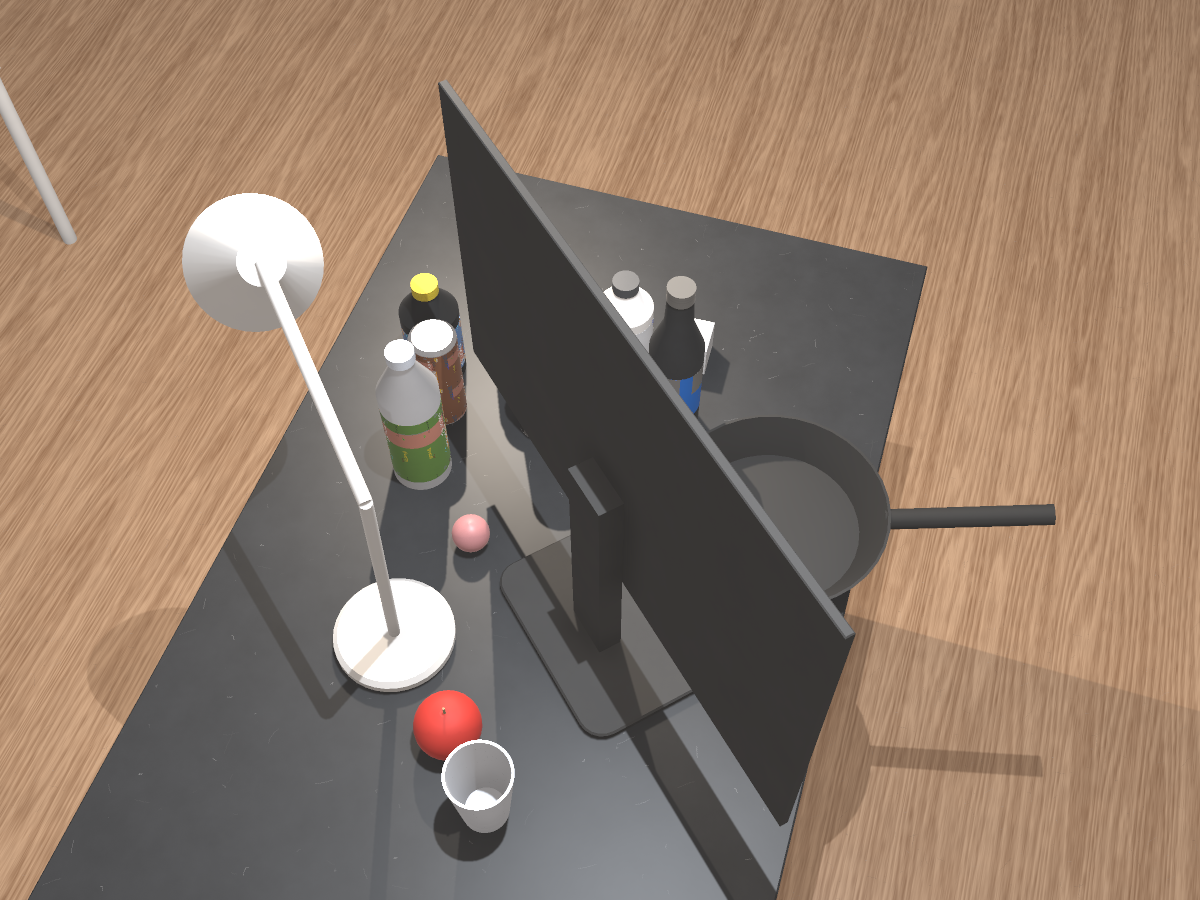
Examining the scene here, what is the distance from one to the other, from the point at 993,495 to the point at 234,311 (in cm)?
164.4

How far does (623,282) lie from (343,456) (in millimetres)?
504

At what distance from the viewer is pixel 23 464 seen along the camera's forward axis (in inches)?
95.49

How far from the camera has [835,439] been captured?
1.449 meters

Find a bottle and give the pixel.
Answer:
[413,419]

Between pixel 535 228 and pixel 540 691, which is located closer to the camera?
pixel 535 228

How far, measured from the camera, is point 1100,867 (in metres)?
2.008

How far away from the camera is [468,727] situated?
1.250 meters

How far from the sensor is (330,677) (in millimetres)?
1335

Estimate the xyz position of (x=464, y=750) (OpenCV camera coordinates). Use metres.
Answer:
(-0.124, 0.275, 1.201)

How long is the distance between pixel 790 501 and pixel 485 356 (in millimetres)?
373

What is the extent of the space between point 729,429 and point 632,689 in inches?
12.57

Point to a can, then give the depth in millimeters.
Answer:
(441, 363), 1413 millimeters

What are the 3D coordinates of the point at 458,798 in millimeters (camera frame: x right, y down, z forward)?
(-133, 327, 1231)

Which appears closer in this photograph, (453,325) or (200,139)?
(453,325)

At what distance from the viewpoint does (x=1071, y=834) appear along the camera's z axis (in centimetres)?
203.7

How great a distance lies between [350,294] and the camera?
2654 mm

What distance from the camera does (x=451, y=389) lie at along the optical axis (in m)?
1.457
